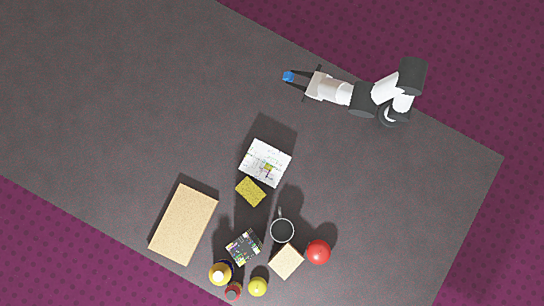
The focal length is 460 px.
What's the 3D distance the sponge seen at (250, 191) to the mug seen at (281, 229)? Tell me briefly.
Answer: About 0.16m.
I need the actual distance from point (354, 229) to the bottle seen at (233, 291), not the on-screen one. Tell me briefly.
Answer: 0.43m or so.
Estimate the camera's range to the mug seen at (281, 229). Answer in a sentence.
Answer: It's roughly 1.47m from the lens.
From where this photo was taken, how far away is the bottle seen at (233, 291)? Answer in a sentence.
Answer: I'd say 1.35m.
Report the depth value at the sponge seen at (250, 191). Tell me briefly.
Answer: Approximately 1.46m.
How far is the box seen at (264, 162) from where the picture was taken? Tell me briefly.
Answer: Roughly 1.44m from the viewpoint.
What's the depth of point (354, 229) in this frame? Answer in a sentence.
Answer: It's 1.47m away.
What's the camera's distance to point (169, 231)? Answer in a sentence.
Answer: I'd estimate 1.45m.
